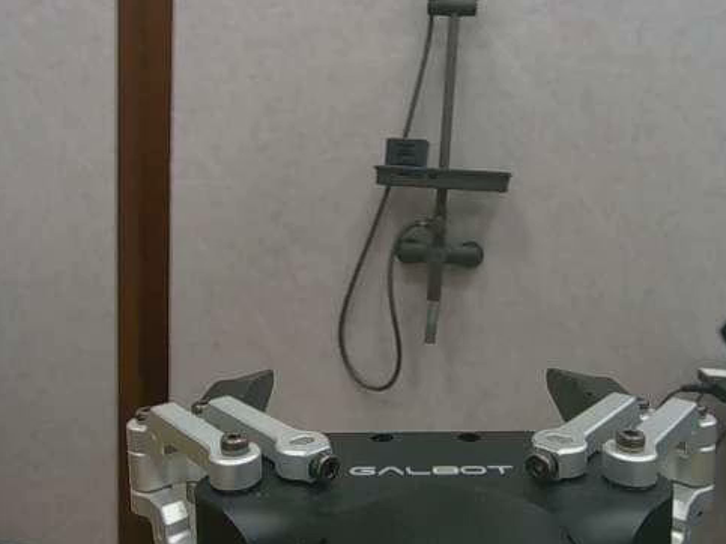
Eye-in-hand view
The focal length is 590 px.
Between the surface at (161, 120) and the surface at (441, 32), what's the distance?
0.883 metres.
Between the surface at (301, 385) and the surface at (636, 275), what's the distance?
0.802 metres.
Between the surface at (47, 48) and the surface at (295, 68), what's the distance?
0.635 metres.
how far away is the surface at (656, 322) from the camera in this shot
1.273 metres.
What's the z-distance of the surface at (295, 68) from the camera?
1.340 metres.
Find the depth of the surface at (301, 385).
1.434 metres.
